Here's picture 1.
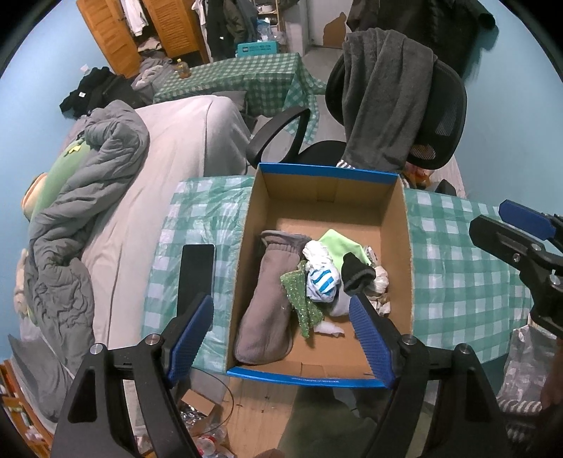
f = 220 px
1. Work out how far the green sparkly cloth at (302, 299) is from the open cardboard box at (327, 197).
~195 mm.
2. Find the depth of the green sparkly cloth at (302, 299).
~288 mm.
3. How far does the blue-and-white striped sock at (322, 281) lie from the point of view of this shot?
~289 mm.
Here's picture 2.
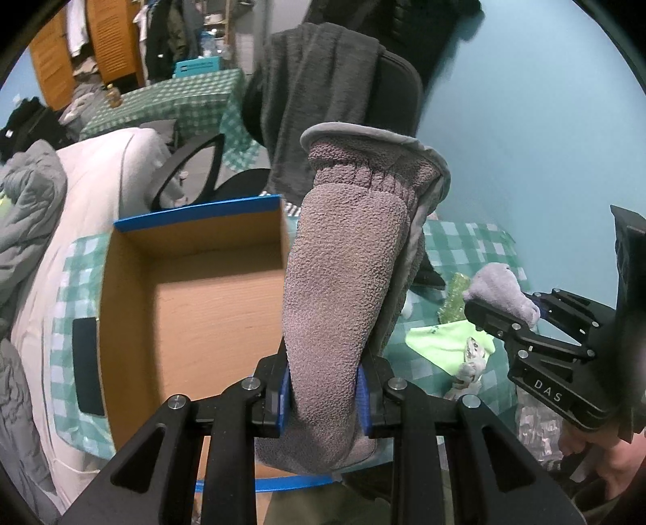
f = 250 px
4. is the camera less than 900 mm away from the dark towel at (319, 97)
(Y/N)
Y.
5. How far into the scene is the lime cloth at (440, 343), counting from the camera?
~346 mm.
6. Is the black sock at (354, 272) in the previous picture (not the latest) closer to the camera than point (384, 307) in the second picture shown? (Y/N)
N.
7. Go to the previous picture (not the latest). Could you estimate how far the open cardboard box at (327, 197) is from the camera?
~385 mm.
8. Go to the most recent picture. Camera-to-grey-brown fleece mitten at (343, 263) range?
~91 mm.
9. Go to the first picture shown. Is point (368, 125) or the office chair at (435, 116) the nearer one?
The office chair at (435, 116).
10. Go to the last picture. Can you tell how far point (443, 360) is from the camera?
~339 mm.
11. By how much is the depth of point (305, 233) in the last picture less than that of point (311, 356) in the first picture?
225 mm.
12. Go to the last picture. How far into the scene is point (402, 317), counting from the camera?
~356 mm.
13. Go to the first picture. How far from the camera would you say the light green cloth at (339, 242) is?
~363 mm.
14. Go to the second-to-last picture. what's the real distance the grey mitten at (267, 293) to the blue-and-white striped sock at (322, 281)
~77 mm.
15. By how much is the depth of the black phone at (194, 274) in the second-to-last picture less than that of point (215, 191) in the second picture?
270 mm.
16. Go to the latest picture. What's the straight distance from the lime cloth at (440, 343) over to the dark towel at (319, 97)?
~570 mm.
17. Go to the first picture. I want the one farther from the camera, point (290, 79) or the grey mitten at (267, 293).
Point (290, 79).
